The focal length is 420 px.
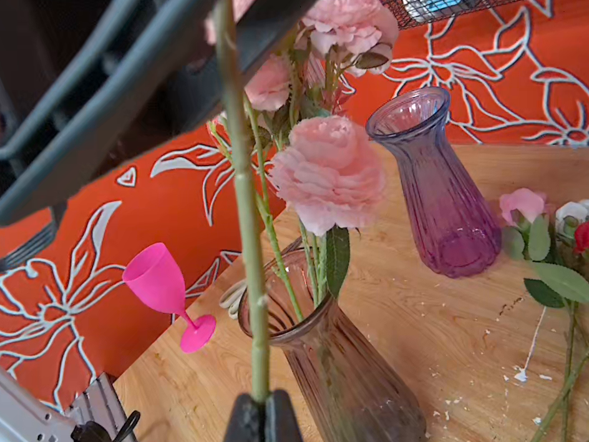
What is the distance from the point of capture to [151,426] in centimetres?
65.3

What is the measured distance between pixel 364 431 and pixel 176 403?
363 mm

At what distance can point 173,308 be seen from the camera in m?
0.705

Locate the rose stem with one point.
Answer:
(241, 200)

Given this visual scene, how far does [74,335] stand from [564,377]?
0.751 meters

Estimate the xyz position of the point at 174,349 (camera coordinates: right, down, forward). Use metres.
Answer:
(-0.219, 0.211, 0.762)

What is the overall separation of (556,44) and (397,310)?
419 mm

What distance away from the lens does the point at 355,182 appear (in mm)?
261

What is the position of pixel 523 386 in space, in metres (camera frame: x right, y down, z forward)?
(0.221, 0.149, 0.449)

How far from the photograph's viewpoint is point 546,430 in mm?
414

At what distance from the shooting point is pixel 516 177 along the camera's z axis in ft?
2.196

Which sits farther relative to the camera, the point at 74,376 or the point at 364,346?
the point at 74,376

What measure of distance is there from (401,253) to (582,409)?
11.45 inches

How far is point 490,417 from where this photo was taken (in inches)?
17.47

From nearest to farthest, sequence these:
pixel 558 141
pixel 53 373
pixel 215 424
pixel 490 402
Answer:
1. pixel 490 402
2. pixel 215 424
3. pixel 558 141
4. pixel 53 373

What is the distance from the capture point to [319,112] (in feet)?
1.075

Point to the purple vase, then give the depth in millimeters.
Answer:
[440,193], 518 millimeters

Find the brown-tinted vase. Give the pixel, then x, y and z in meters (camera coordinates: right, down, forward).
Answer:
(352, 395), at (0.049, 0.142, 0.394)

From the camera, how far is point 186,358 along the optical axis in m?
0.726

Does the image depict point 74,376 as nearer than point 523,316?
No
